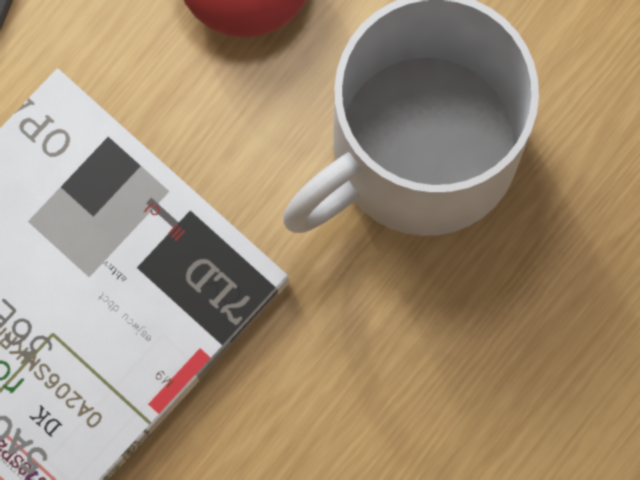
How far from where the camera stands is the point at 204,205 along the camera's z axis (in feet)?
3.833

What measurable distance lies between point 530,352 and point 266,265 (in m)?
0.124

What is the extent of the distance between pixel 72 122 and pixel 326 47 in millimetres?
121

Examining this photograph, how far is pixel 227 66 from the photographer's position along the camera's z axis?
1.199 m

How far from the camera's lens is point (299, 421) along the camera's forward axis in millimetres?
1172

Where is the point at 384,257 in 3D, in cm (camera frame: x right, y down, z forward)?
(2.9, 0.8, 118.5)

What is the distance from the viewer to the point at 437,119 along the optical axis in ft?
3.907

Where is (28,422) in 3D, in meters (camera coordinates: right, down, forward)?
(-0.127, 0.080, 1.153)

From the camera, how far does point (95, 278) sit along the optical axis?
3.816 feet

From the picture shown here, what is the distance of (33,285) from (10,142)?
0.214 feet

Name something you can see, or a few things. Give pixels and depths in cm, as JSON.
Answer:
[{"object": "mug", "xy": [425, 119], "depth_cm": 119.1}]

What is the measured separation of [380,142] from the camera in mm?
1189

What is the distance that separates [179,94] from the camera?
47.13 inches

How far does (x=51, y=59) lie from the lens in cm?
120.0

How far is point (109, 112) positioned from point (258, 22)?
3.36 inches
